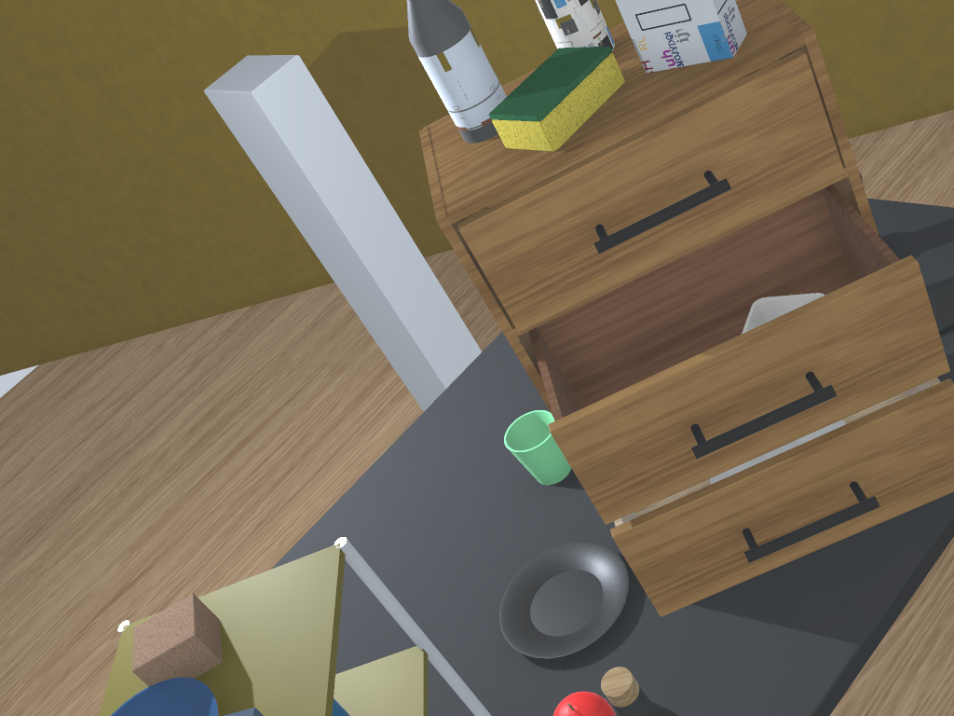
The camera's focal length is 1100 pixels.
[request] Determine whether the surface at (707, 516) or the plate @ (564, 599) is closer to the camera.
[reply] the surface at (707, 516)
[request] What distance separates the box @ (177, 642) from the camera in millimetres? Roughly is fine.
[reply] around 1017 millimeters
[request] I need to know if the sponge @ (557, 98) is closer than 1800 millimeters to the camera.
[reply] yes
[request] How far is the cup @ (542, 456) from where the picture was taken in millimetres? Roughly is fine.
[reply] around 1512 millimeters
